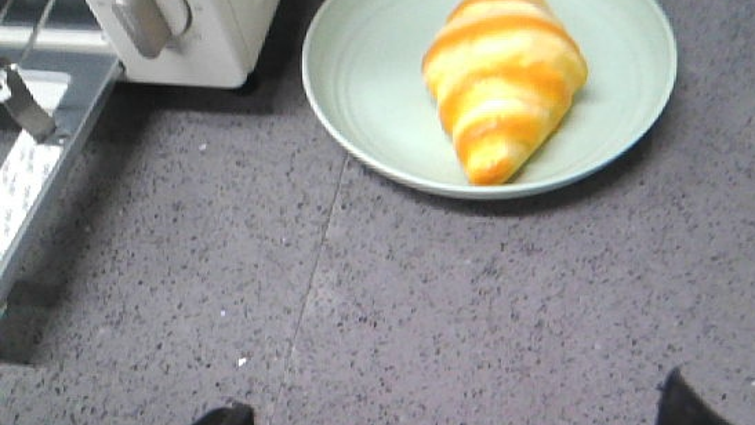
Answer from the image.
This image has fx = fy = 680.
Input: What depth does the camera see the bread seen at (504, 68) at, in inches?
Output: Approximately 12.8 in.
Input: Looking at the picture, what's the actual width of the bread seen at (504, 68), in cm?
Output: Approximately 7.4 cm.
